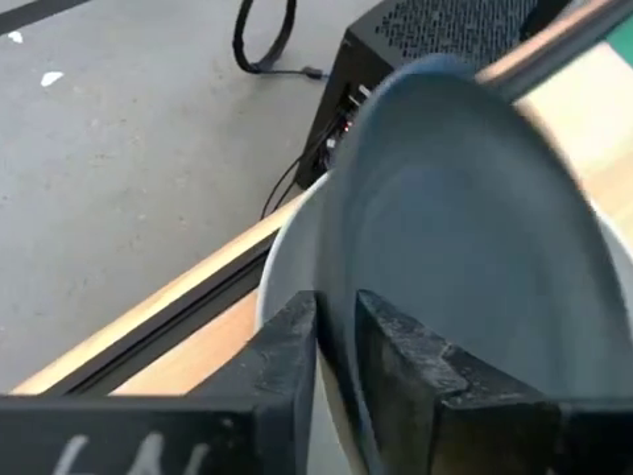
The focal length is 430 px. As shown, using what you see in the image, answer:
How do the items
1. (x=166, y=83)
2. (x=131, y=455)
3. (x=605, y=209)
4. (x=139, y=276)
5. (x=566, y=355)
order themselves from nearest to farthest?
(x=131, y=455) < (x=566, y=355) < (x=605, y=209) < (x=139, y=276) < (x=166, y=83)

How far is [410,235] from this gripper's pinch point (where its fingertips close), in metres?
0.059

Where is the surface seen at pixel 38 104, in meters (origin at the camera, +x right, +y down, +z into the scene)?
(-0.704, -0.336, 1.048)

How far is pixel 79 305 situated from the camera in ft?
3.035

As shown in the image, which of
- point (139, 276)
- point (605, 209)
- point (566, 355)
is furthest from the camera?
point (139, 276)

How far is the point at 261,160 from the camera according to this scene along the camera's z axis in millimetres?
1139

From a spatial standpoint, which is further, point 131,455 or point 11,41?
point 11,41

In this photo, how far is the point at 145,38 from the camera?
117.3cm

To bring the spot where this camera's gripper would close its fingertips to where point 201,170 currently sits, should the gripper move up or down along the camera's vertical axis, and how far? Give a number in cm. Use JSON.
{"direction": "up", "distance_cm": 19.2}

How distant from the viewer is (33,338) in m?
0.884

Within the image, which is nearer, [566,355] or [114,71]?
[566,355]

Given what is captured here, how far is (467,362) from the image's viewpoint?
2.71 inches

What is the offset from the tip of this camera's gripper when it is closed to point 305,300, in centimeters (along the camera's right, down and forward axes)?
(-0.8, -0.6, -1.1)

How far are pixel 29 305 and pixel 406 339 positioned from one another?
1054 mm

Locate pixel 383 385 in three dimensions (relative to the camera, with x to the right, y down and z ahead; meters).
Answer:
(0.013, 0.028, 0.082)

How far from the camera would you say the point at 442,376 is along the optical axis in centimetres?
6.4

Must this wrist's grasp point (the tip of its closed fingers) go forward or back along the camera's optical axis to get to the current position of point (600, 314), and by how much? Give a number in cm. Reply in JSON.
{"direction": "forward", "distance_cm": 10.4}

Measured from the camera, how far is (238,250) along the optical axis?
194 millimetres

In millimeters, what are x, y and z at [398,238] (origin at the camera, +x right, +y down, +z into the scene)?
(29, 0, 153)

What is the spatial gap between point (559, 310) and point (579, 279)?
0.070 ft

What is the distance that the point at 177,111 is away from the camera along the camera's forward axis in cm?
112.7

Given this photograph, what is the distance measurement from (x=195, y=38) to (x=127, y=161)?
42.8 cm

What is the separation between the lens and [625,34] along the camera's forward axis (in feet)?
0.955

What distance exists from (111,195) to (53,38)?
488 millimetres

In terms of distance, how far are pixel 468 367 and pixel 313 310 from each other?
0.116ft

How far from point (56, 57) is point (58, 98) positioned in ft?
0.418

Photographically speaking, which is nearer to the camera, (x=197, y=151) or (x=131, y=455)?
(x=131, y=455)
